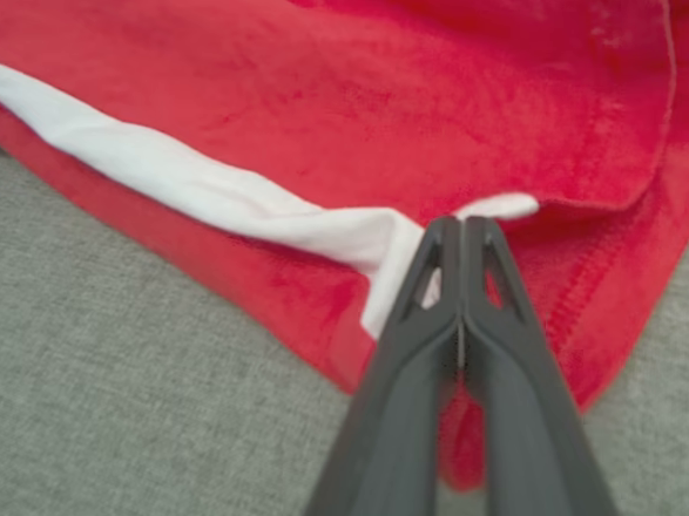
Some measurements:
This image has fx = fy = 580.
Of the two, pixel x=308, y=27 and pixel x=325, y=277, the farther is pixel x=308, y=27.
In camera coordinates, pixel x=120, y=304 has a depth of 15.2 cm.
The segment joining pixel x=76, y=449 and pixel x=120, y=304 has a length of 3.3 cm.
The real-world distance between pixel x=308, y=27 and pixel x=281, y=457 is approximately 11.1 cm.
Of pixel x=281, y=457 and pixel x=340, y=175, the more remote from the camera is pixel x=340, y=175.
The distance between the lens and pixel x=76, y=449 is 13.6 cm.
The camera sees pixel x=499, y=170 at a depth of 13.3 cm.
